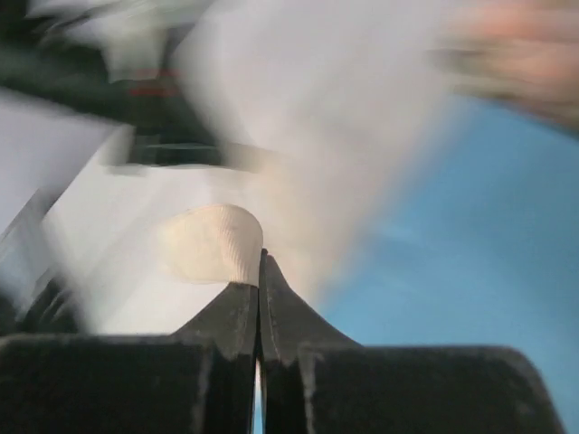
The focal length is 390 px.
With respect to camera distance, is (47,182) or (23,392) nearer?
(23,392)

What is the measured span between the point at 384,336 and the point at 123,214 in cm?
42.1

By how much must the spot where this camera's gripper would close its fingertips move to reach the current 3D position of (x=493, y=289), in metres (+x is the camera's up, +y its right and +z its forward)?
(-0.031, 0.144, 0.113)

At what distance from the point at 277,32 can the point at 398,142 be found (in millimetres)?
264

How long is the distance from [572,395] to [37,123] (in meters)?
0.760

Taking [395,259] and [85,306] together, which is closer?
[395,259]

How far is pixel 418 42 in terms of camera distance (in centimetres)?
43.3

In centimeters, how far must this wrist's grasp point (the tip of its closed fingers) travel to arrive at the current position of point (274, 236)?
27.8

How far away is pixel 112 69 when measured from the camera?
0.816ft

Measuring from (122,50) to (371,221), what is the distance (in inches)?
10.21

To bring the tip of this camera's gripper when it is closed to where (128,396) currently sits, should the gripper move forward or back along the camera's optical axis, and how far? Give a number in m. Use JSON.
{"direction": "back", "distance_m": 0.120}

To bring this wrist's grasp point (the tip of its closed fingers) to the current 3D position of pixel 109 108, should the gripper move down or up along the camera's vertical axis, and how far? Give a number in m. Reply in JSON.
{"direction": "up", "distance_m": 0.091}

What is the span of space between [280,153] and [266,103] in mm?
84

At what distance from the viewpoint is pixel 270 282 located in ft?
0.364

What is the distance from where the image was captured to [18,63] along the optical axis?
231mm

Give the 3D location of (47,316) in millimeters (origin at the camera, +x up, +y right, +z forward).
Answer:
(-144, -351, 539)

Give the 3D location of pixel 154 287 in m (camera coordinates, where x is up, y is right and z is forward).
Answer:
(-0.088, -0.170, 0.478)

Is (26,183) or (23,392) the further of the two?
(26,183)

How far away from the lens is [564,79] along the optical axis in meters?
0.304

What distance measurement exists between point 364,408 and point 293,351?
3.7 centimetres

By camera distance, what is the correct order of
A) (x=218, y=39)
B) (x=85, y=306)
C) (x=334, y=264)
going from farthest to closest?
(x=218, y=39) → (x=85, y=306) → (x=334, y=264)

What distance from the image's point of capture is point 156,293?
18.62 inches

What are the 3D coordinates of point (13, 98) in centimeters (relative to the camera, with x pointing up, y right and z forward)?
(7.8, -18.0, 24.0)

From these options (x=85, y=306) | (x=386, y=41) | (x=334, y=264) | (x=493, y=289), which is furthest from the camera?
(x=85, y=306)

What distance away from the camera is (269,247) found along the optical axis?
425 millimetres

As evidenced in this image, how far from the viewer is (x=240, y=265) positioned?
122mm

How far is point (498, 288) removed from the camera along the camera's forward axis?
262mm
